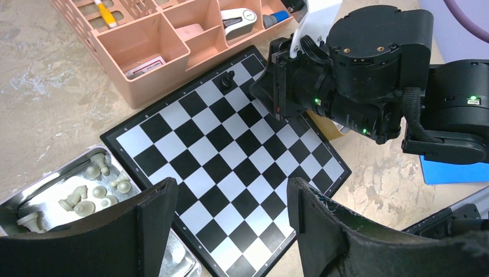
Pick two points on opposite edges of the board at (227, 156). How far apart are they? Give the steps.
True size ≈ 27.9 cm
Edges: (176, 90), (293, 241)
Size in pixels = sqrt((293 - 176)^2 + (241 - 90)^2) = 191 px
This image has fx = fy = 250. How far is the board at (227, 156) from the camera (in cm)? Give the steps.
Depth = focal length * true size / size in pixels = 250 * 27.9 / 191 = 36.5 cm
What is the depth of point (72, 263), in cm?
5.8
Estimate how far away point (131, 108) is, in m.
0.343
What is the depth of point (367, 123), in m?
0.232
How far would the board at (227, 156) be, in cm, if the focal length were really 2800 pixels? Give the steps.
Depth = focal length * true size / size in pixels = 2800 * 27.9 / 191 = 409.0 cm
